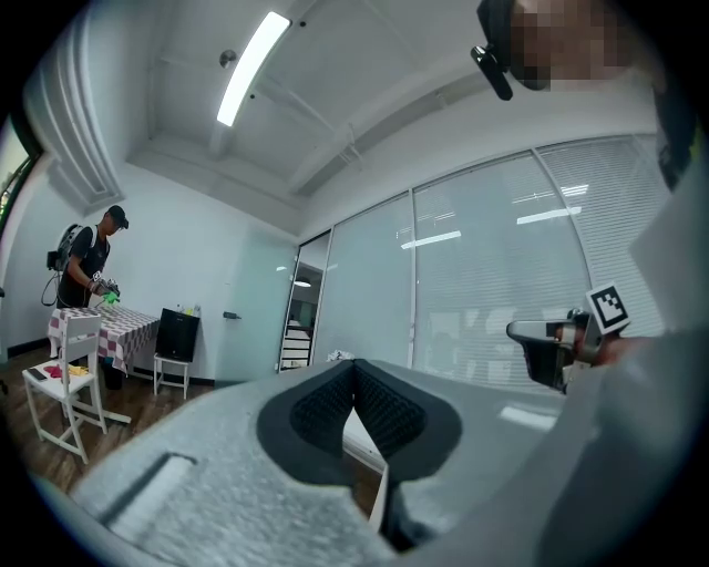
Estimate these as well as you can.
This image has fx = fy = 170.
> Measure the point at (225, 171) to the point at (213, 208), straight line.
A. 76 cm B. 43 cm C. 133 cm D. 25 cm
A.
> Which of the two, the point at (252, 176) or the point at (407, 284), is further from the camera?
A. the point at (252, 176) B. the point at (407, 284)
A.
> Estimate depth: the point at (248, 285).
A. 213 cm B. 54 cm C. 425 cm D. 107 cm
A.
